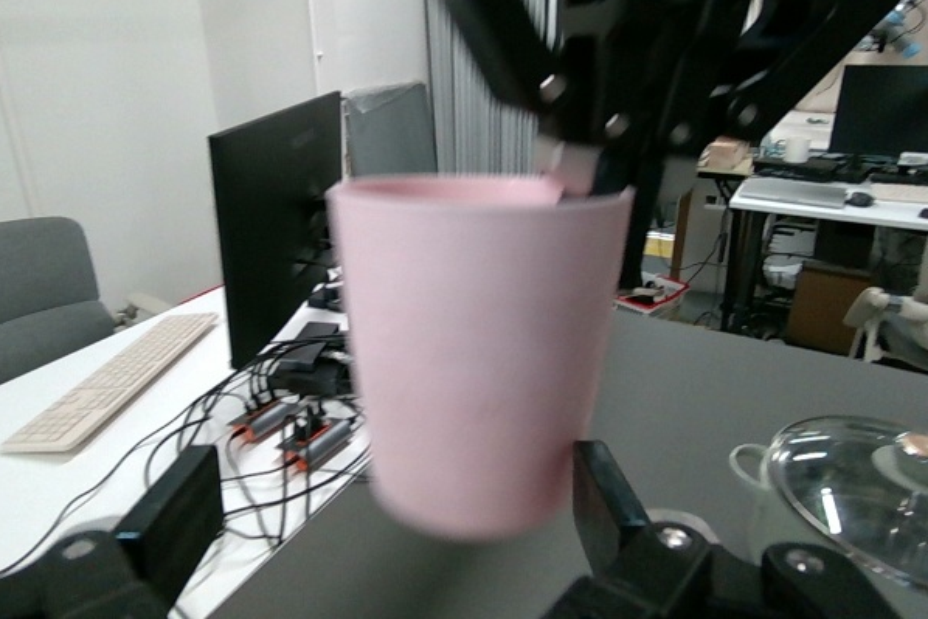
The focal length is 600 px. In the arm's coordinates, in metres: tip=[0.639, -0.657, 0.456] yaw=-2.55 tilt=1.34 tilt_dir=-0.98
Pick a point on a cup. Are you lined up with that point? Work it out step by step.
Cup: at (470, 340)
Spot straight below the gripper: (398, 480)
Error right in the picture ≈ 0.020 m
Error up in the picture ≈ -0.017 m (measured parallel to the ground, though from here the point appears above the landing spot)
Picture right, in the arm's axes = (cos(yaw), sin(yaw)) = (cos(-2.55), sin(-2.55)) = (-0.830, -0.558)
Picture up, in the arm's axes = (-sin(yaw), cos(yaw)) = (0.558, -0.830)
Move = error right · picture right + error up · picture up = 0.020 · (-0.830, -0.558) + (-0.017) · (0.558, -0.830) = (-0.026, 0.003) m
New position = tip + move = (0.639, -0.657) + (-0.026, 0.003) = (0.613, -0.654) m
Distance to move = √((-0.026)² + 0.003²) = 0.026 m
Lined up (within 0.02 m)? 0.026 ≥ 0.02, so no
